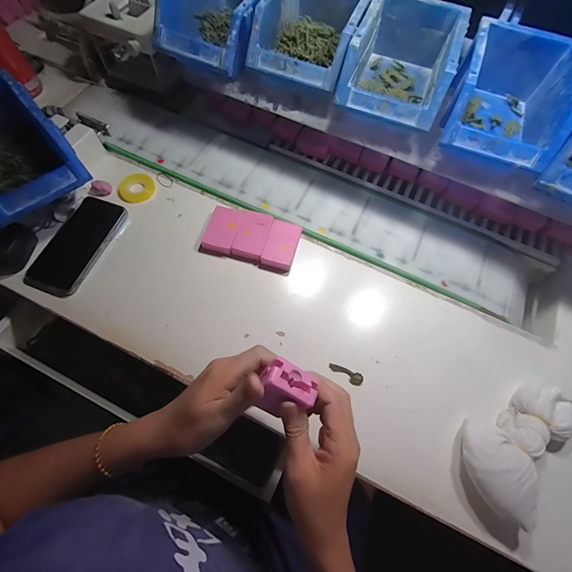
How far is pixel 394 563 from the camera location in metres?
0.897

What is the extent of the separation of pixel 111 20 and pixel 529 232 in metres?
0.729

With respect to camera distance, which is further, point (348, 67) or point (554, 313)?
point (554, 313)

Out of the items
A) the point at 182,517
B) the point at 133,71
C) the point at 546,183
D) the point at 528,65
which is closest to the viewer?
the point at 182,517

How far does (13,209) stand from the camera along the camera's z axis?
36.6cm

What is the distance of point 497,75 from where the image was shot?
422 millimetres

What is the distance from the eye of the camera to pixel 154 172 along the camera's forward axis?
0.498 meters

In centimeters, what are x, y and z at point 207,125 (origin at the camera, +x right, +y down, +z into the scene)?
(-13.8, -28.4, 53.8)

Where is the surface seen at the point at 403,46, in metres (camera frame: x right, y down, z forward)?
(0.172, -0.349, 0.444)

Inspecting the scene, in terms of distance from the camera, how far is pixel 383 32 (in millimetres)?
440

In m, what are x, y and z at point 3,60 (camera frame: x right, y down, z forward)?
(-0.488, -0.389, 0.524)

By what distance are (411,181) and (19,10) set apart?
90.5cm

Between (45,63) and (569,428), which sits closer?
(569,428)

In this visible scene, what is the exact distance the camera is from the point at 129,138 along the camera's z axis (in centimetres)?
51.5

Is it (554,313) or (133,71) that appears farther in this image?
(133,71)

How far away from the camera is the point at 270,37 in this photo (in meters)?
0.408

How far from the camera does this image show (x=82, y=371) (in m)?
0.488

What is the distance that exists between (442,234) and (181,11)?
1.603 feet

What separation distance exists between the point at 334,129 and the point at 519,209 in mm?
321

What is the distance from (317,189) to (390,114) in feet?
0.499

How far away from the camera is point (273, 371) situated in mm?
250

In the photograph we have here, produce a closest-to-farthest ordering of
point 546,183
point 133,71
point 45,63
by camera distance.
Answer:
point 546,183 → point 133,71 → point 45,63

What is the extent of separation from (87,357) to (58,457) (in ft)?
0.776
